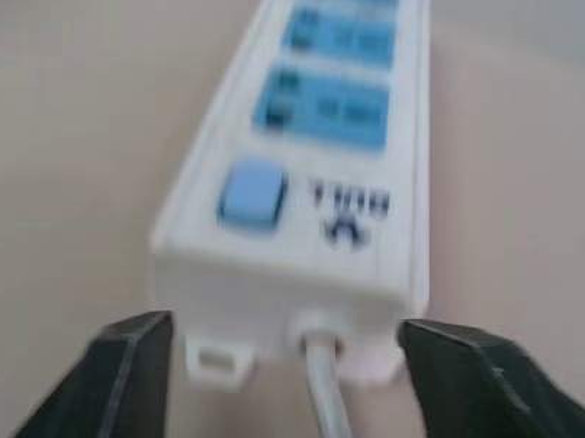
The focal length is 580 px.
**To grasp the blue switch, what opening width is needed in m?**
The blue switch: about 0.013 meters.

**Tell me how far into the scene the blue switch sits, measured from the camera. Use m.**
It's roughly 0.128 meters from the lens.

